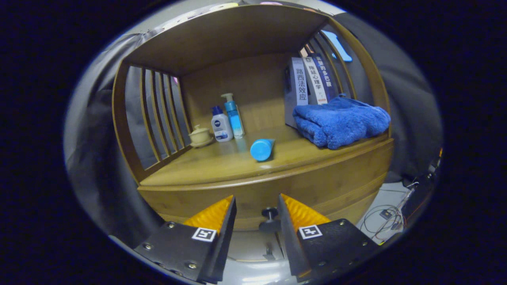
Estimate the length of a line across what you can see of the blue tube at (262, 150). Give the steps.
Physical size: about 3.4 cm
Endpoints: (250, 149), (273, 151)
Apparent size = sqrt((273 - 250)^2 + (151 - 149)^2) = 23 px
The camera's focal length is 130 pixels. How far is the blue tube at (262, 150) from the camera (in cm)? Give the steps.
Distance = focal length * physical size / apparent size = 130 * 3.4 / 23 = 19.2 cm
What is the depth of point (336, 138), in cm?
15.8
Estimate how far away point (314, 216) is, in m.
0.086
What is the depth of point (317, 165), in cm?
15.8
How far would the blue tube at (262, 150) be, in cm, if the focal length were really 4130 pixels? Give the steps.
Distance = focal length * physical size / apparent size = 4130 * 3.4 / 23 = 610.5 cm
